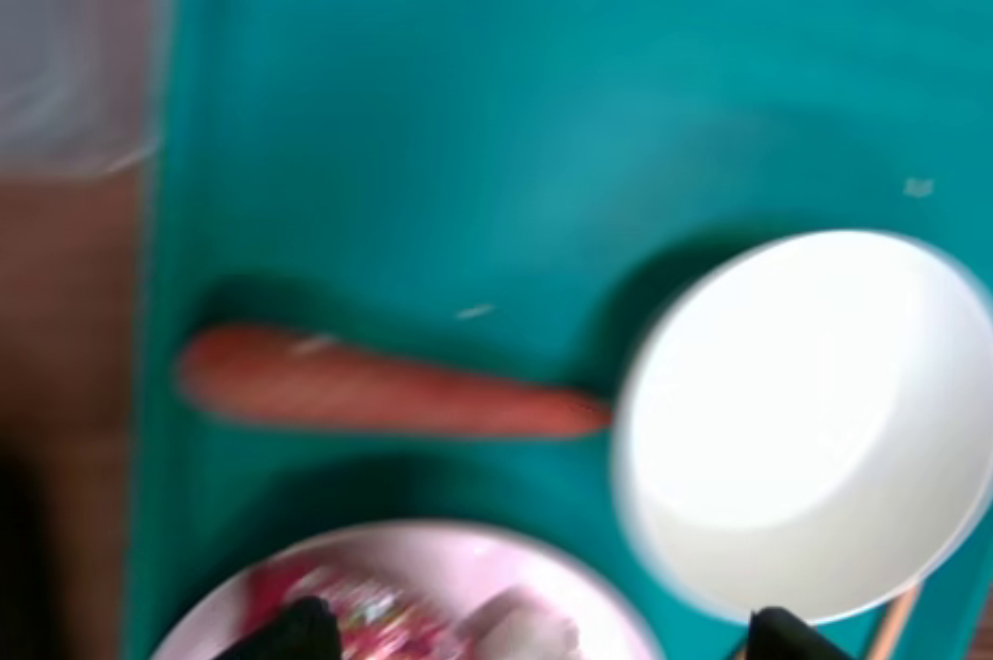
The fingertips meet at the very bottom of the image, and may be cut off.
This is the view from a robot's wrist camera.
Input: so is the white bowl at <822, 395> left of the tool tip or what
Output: no
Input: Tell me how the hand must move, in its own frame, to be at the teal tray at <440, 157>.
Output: 3.1 centimeters to the left; 4.2 centimeters up; 14.7 centimeters forward
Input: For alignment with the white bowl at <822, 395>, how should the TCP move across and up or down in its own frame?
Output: 9.6 centimeters to the right; 3.5 centimeters down
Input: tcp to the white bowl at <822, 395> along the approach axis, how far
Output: approx. 14.3 centimeters
